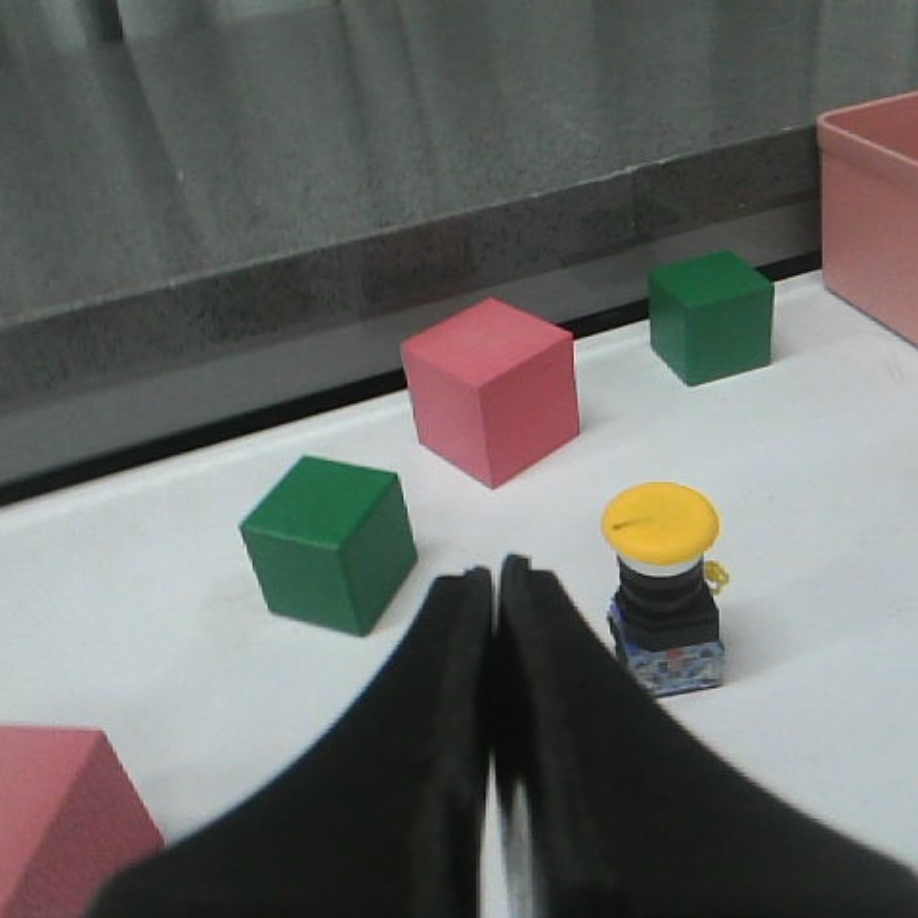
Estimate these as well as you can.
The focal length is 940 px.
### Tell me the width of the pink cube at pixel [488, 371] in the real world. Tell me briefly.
The pink cube at pixel [488, 371] is roughly 9.0 cm across.

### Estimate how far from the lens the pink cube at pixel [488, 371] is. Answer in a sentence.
Relative to the camera, the pink cube at pixel [488, 371] sits at a depth of 42.5 cm.

